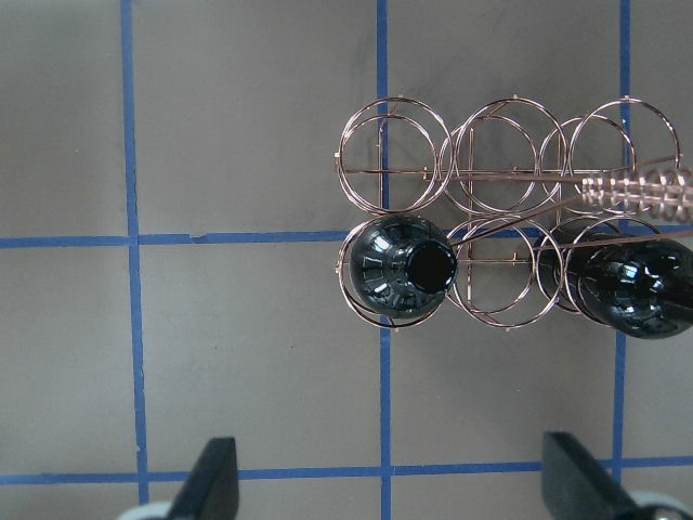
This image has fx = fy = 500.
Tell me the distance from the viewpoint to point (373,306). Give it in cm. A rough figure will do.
Around 34 centimeters.

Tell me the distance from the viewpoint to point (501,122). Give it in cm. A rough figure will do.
Around 49 centimeters.

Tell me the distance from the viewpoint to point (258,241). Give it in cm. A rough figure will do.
Around 49 centimeters.

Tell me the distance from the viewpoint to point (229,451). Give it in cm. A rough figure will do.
Around 14 centimeters.

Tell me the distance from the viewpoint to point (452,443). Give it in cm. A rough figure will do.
Around 51 centimeters.

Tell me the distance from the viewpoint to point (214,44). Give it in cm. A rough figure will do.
Around 47 centimeters.

